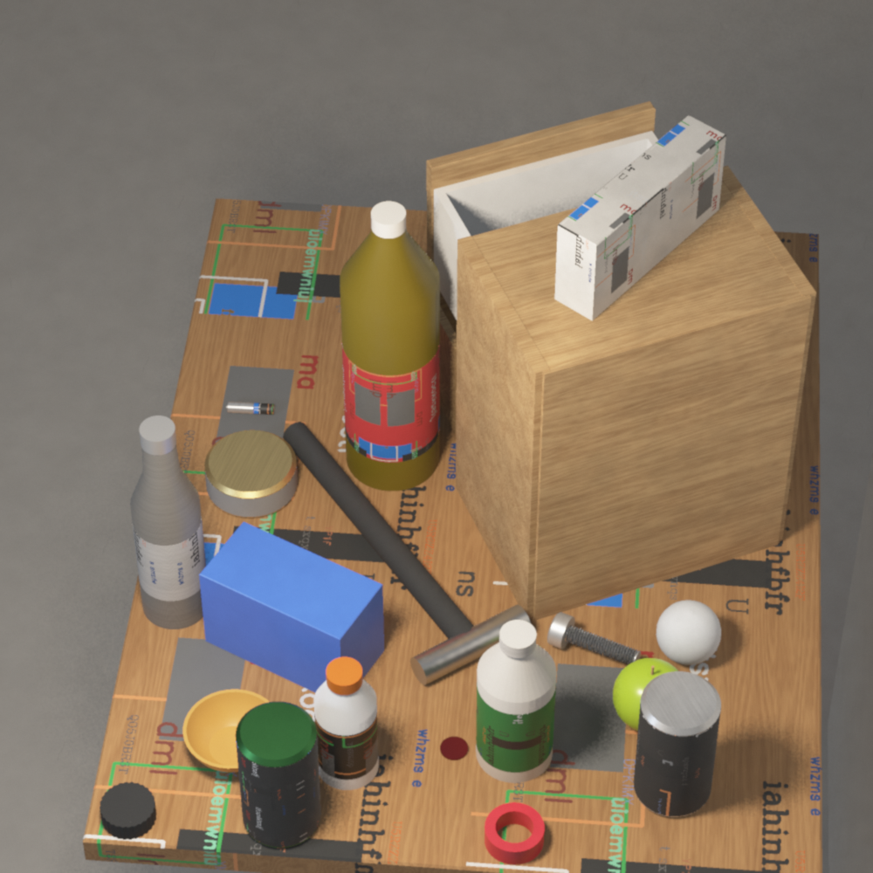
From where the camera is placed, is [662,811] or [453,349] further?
[453,349]

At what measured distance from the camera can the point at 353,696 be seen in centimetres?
233.5

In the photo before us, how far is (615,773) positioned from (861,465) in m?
1.436

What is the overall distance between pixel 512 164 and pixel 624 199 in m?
0.233

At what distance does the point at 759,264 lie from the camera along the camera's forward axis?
2.389 m

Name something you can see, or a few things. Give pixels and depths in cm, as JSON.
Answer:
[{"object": "can", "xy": [250, 473], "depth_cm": 260.7}]

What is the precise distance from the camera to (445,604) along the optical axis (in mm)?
2514

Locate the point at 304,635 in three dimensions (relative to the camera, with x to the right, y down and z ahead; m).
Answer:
(-0.113, 0.170, 2.426)

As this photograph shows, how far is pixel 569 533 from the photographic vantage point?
246.4 cm

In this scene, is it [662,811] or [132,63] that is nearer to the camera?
[662,811]

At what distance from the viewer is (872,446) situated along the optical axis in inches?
149.53

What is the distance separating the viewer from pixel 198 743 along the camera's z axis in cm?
242.9

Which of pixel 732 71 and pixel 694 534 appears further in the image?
pixel 732 71

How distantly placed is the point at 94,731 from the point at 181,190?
3.217 feet

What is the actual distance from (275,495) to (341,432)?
4.76 inches

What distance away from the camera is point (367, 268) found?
8.076 ft

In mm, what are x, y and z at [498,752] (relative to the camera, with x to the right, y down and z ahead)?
(53, 266, 2387)

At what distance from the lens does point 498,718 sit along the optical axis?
2.354m
